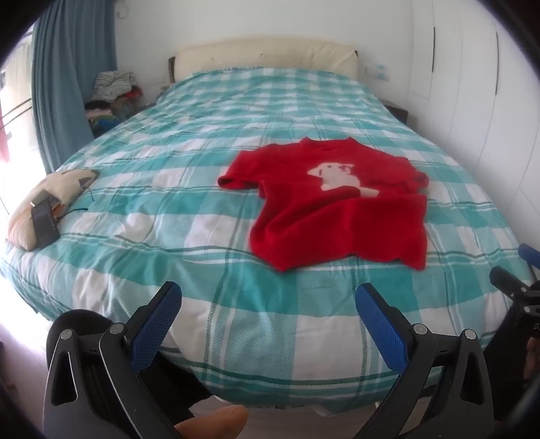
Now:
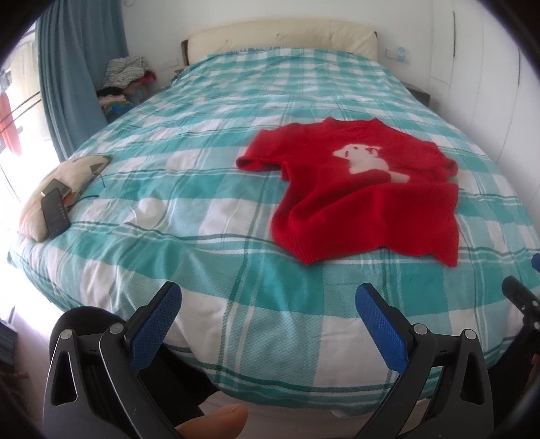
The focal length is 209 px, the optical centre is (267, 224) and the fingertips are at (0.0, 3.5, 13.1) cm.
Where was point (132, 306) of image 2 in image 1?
[125, 310]
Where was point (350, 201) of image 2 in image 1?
[321, 215]
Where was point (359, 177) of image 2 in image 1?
[330, 193]
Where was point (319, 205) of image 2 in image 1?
[293, 219]
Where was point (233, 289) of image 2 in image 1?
[216, 294]
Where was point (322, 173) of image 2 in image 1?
[297, 190]
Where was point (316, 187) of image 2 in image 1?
[291, 204]
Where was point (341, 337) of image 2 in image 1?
[315, 334]
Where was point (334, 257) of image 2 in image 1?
[307, 265]
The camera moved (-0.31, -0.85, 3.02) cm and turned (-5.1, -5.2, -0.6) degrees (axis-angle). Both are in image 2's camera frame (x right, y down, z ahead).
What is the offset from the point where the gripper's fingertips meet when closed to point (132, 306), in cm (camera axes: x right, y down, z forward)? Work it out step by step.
Same point in image 1: (125, 310)
Lens distortion: too large to triangulate
Depth by eye ≈ 18.5 cm
Right of the camera ≈ -15.1 cm
Down from the camera ≈ 9.3 cm
From the fingertips = (right, down, depth) - fingertips = (-15.1, 9.3, 18.5) - (0.0, 3.5, 13.1) = (-15.1, 5.8, 5.4) cm
Between the fingers? no
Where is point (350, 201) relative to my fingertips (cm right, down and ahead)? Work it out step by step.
Same point in image 1: (321, 215)
Lens distortion: small
Corrected for the turn = (321, 215) rotated by (5.1, 5.2, 0.6) degrees = (343, 196)
Disparity in x = 343 - 350 = -7 px, too small to triangulate
Depth by eye ≈ 26.6 cm
Right of the camera ≈ 11.2 cm
Down from the camera ≈ -3.1 cm
From the fingertips = (right, down, depth) - fingertips = (11.2, -3.1, 26.6) - (0.0, 3.5, 13.1) = (11.2, -6.6, 13.5) cm
Between the fingers? no
